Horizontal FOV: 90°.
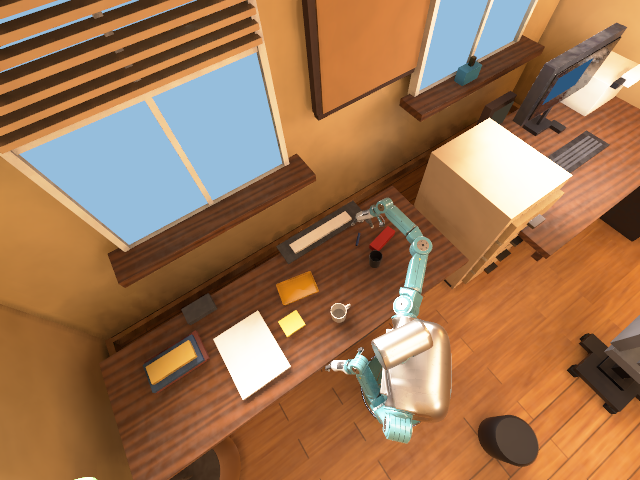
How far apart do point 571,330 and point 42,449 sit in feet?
10.895

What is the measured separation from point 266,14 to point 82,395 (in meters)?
2.370

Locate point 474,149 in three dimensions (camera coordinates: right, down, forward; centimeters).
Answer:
(93.6, -54.8, 194.7)

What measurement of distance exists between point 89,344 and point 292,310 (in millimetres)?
1635

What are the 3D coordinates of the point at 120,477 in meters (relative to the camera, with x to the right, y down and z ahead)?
(-1.159, 1.380, 1.867)

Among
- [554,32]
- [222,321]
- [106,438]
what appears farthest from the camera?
[554,32]

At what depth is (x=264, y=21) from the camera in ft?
4.868

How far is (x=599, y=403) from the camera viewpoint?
216.4 centimetres

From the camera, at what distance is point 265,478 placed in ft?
6.796

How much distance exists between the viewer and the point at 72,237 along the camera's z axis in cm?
173.0

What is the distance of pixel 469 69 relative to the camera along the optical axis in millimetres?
2210

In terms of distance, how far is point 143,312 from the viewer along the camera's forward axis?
2589mm

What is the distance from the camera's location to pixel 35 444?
149.1 centimetres

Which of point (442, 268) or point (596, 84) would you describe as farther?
point (596, 84)

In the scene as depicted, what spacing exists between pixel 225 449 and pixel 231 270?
127.7cm

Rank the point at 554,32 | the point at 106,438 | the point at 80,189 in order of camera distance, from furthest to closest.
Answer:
the point at 554,32 > the point at 106,438 > the point at 80,189

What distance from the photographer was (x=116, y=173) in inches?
57.04

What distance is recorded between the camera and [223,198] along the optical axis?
1916 millimetres

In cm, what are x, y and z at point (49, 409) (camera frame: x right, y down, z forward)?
(-141.1, 88.4, 167.6)

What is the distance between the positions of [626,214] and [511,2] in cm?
191.8

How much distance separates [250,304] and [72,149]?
3.607 ft

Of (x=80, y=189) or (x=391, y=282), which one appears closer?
(x=80, y=189)

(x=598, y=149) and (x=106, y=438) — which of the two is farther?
(x=598, y=149)
